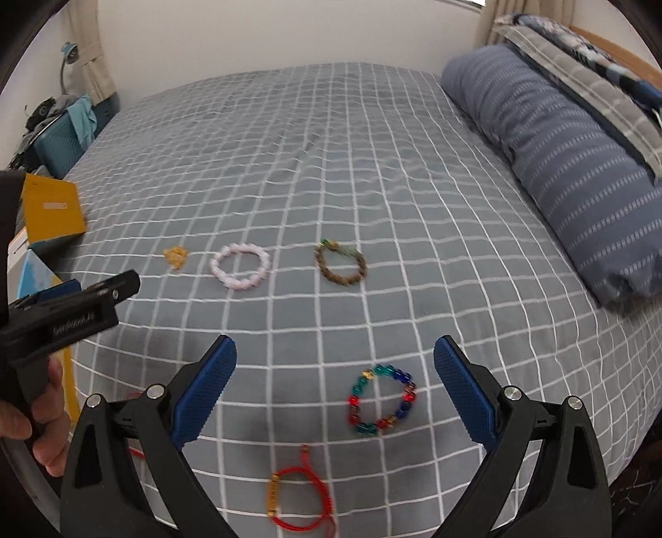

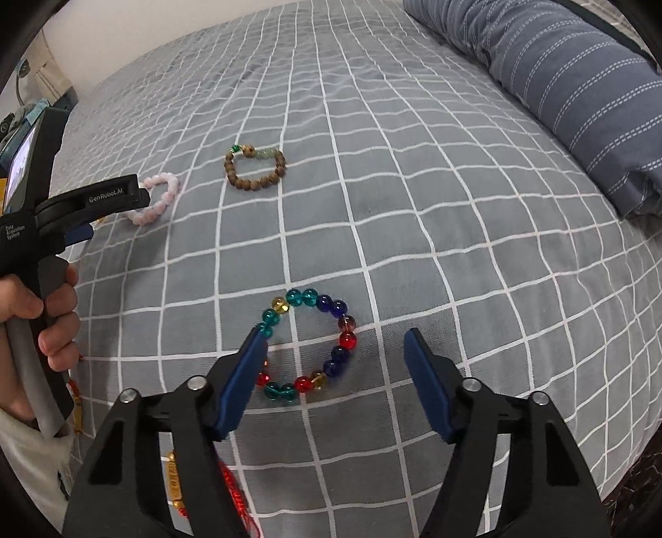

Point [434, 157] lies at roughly 200 millimetres from the camera.
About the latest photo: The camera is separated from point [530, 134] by 221 millimetres.
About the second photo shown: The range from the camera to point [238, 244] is 172 millimetres.
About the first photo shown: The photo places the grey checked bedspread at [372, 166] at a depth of 440 millimetres.
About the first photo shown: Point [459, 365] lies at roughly 84 millimetres from the camera.
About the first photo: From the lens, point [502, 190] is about 415 millimetres away.
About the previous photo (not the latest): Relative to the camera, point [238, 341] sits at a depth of 235 millimetres.
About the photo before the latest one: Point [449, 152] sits 493 millimetres from the camera.
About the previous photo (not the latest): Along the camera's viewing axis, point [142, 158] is 499 millimetres out.
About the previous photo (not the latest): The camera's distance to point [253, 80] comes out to 714 millimetres.
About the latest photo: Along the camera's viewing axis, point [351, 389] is 132 millimetres out.
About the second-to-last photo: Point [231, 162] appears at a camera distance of 450 millimetres.
